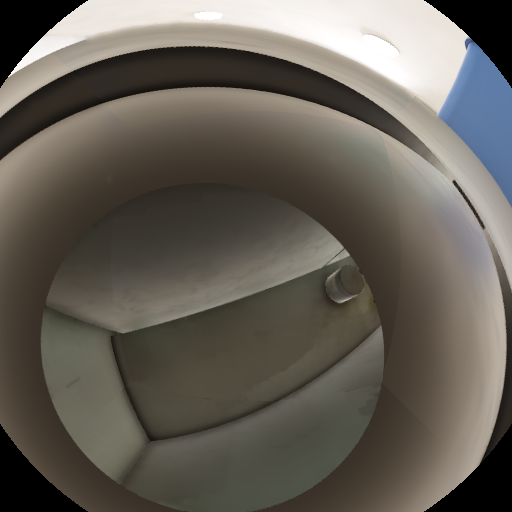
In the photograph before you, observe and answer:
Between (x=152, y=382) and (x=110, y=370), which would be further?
(x=152, y=382)

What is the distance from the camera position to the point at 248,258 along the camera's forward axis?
0.199m

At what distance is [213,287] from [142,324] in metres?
0.162

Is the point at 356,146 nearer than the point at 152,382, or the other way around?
the point at 356,146

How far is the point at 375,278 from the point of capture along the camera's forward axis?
1.7 centimetres

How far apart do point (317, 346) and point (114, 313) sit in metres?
0.312

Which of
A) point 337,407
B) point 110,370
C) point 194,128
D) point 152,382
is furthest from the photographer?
point 152,382

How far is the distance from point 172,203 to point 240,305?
0.739 ft

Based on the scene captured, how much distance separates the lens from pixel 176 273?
16.0 centimetres

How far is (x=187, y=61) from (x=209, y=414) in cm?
33.4

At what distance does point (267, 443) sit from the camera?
0.116 metres

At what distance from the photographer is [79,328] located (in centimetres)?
13.5

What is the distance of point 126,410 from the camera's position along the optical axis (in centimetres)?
14.4

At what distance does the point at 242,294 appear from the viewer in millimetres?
339

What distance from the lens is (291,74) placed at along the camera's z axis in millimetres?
47

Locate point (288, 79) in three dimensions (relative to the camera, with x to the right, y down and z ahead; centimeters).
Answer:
(1.3, -7.1, 4.9)

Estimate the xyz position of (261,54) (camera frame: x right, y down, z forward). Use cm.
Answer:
(0.2, -7.0, 3.7)

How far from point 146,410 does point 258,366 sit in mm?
191

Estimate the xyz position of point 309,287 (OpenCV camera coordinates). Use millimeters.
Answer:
(100, 59, 331)

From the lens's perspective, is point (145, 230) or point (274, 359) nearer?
point (145, 230)

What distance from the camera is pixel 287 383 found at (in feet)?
0.782

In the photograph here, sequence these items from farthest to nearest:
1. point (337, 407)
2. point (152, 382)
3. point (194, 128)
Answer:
point (152, 382), point (337, 407), point (194, 128)

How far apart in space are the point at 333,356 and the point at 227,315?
0.201m
